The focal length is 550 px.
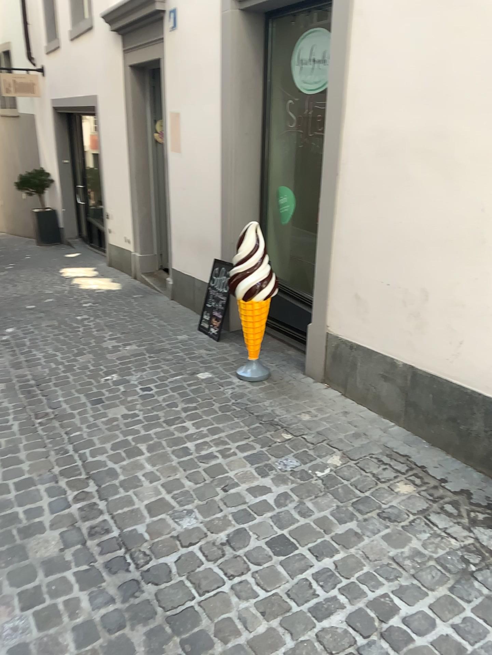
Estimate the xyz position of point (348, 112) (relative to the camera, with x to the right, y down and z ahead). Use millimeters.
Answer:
(500, -1052, 2695)

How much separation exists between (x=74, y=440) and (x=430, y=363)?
5.66ft

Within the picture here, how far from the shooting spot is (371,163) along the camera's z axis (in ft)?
8.54

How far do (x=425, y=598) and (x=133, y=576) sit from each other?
3.08 ft

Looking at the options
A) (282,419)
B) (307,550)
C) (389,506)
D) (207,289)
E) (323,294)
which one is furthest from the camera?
(207,289)

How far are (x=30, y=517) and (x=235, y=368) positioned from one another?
1.69 m

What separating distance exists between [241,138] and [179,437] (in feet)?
7.44

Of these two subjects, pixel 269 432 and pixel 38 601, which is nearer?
pixel 38 601

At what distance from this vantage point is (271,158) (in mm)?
4117

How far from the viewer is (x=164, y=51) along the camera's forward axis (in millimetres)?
4848

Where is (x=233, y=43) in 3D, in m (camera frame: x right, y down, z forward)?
(-0.09, -1.92, 3.71)

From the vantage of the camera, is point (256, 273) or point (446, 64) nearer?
point (446, 64)

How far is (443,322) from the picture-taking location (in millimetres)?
2346

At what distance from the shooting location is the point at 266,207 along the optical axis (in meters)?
4.22

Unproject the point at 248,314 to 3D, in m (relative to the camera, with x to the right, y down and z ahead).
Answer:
(0.01, -0.06, 3.24)

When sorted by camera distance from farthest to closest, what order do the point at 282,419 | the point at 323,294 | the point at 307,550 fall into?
1. the point at 323,294
2. the point at 282,419
3. the point at 307,550

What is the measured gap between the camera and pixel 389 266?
8.52ft

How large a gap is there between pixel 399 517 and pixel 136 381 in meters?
1.88

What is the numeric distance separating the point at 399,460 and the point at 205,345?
6.40ft

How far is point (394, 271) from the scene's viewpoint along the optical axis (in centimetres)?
257

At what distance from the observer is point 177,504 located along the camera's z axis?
2166 millimetres

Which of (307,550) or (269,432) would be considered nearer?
(307,550)

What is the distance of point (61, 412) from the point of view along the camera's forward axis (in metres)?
3.00
